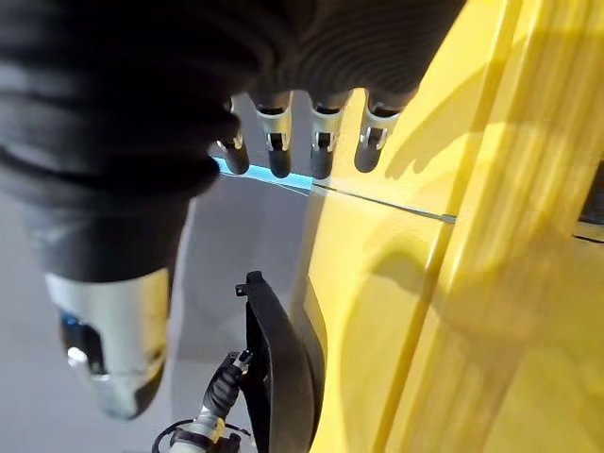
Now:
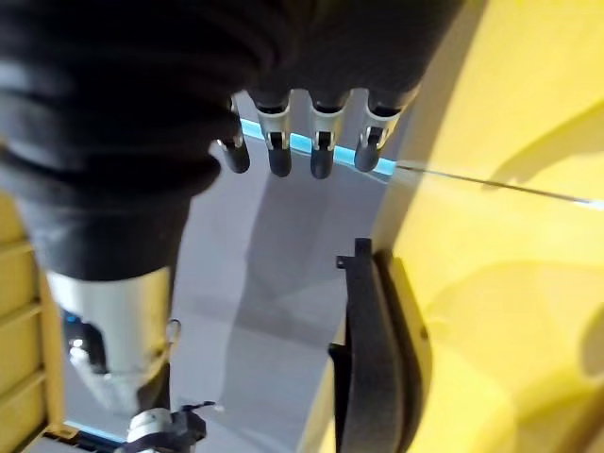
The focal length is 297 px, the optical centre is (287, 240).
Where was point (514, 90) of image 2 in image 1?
hidden
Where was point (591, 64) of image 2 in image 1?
hidden
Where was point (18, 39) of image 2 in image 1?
on the gripper
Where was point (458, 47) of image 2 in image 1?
hidden
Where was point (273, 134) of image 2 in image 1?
on the gripper
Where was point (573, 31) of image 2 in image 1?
hidden
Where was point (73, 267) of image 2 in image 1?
on the gripper
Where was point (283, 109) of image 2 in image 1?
on the gripper
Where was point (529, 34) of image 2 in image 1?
hidden
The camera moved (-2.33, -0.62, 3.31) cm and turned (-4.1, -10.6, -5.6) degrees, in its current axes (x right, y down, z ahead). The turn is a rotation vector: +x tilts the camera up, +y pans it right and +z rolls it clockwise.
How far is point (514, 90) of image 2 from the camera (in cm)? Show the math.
Match in image 1: hidden, so can't triangulate
Depth by eye ≈ 19.8 cm
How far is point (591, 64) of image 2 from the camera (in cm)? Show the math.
Match in image 1: hidden, so can't triangulate
Depth by eye ≈ 13.1 cm
